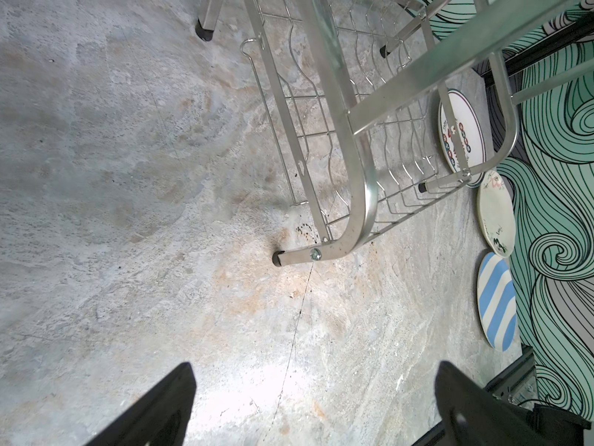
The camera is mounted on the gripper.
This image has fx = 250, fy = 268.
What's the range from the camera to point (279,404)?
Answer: Seen from the camera, point (279,404) lies at a depth of 24.8 centimeters.
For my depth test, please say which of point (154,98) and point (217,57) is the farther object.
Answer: Of point (154,98) and point (217,57), the more remote from the camera is point (217,57).
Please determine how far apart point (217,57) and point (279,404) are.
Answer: Measured in 3D, the distance from point (217,57) to point (279,404) is 33.4 centimeters.
